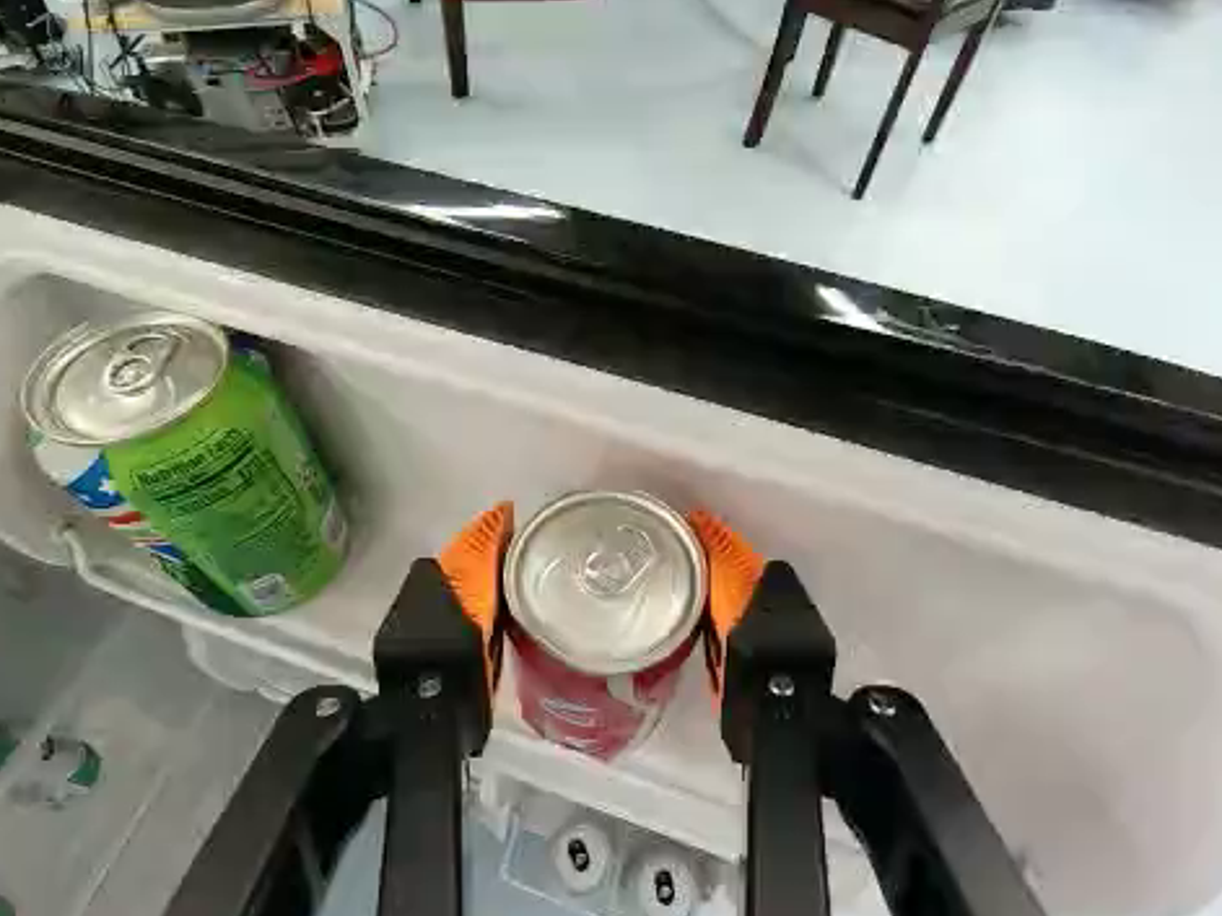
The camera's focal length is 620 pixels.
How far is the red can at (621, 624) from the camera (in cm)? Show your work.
True span ~ 4.5 cm
Edge pixels: (517, 624), (696, 624)
Apparent span = 696 - 517 = 179 px
Distance = focal length * true span / apparent span = 620 * 4.5 / 179 = 15.6 cm
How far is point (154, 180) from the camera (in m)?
0.149
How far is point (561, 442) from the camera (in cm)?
18.3
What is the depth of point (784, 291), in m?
0.128
